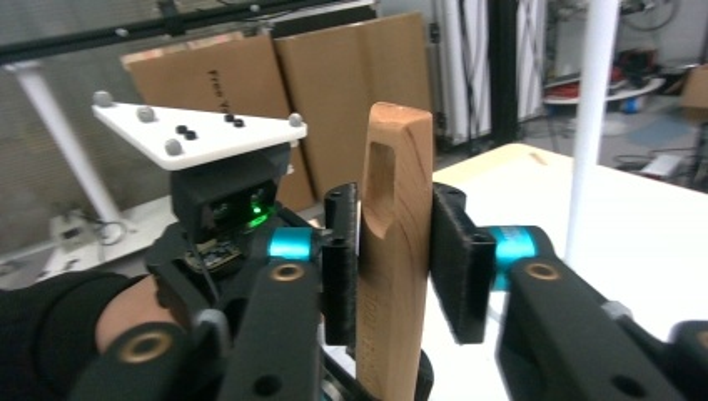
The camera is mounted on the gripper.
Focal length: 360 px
[request] The surface at (60, 147) is less than 0.7 meters from camera, true?
[reply] no
[request] Along the viewing direction, how far away is the surface at (49, 263) in m?
[reply] 1.92 meters
[request] Given the surface at (673, 42) and the surface at (212, 288), return the one closer to the camera.
[reply] the surface at (212, 288)
[request] Compare the depth of the surface at (181, 276) and the surface at (284, 211); which is closer to the camera?
[reply] the surface at (181, 276)
